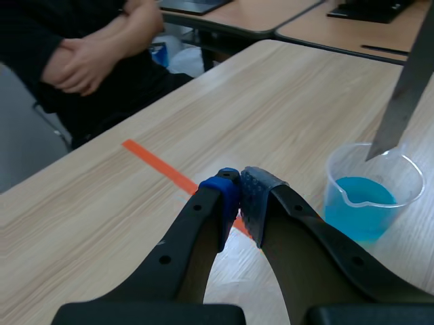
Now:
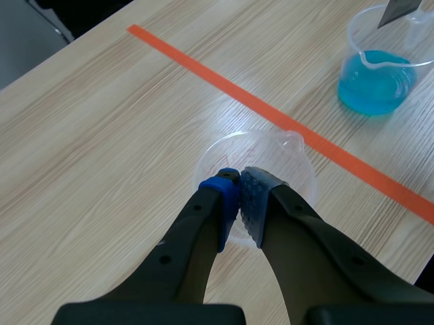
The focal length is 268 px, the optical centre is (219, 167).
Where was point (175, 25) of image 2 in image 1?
[168, 141]
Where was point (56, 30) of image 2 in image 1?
[56, 131]
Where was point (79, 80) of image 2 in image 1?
[69, 194]
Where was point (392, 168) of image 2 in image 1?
hidden
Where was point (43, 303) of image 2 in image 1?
out of view
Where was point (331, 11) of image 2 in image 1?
[310, 133]
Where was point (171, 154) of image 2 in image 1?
hidden
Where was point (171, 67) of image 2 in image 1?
[163, 182]
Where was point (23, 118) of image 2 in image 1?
[4, 234]
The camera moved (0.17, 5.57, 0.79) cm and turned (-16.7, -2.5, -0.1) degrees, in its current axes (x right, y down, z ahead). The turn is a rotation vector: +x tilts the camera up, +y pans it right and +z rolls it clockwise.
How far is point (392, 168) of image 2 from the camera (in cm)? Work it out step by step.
Same point in image 1: hidden, so can't triangulate
Estimated depth ~ 27.9 cm
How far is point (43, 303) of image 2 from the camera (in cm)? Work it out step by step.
Same point in image 1: out of view, so can't triangulate
Estimated depth ~ 26.6 cm
